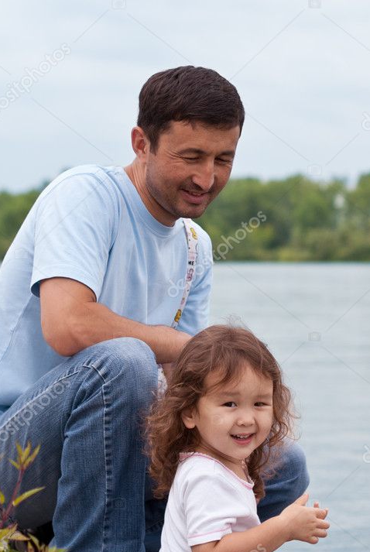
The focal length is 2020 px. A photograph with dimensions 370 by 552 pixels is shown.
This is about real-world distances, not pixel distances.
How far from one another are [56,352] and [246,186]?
128 ft

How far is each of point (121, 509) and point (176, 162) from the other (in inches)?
46.9

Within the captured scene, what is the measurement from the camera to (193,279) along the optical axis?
265 inches

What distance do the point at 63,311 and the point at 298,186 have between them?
4601cm

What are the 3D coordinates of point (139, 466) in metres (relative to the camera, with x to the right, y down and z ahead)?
(-0.12, 0.50, 5.32)

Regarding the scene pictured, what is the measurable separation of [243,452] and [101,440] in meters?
0.48

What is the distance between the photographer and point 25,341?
595 centimetres

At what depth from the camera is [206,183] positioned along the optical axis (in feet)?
19.6

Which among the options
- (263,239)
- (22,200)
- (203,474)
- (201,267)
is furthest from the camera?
(263,239)

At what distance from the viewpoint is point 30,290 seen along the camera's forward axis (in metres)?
5.90

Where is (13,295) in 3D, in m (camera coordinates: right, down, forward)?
(-0.51, 0.06, 5.98)

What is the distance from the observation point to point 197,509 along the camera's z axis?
185 inches

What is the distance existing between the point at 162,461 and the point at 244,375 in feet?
1.07

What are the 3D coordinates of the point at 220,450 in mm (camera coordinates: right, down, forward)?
(85, 422, 4887)

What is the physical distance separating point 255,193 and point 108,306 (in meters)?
37.7

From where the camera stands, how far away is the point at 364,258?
176ft

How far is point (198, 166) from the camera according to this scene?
19.6ft

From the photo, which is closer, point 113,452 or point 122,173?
point 113,452

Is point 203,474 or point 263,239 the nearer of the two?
point 203,474

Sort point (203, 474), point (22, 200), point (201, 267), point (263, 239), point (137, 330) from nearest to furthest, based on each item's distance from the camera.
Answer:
point (203, 474)
point (137, 330)
point (201, 267)
point (22, 200)
point (263, 239)

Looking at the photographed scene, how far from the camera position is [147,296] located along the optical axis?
636cm

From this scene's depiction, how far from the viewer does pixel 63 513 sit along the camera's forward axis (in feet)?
17.5

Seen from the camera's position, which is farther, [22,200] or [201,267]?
[22,200]
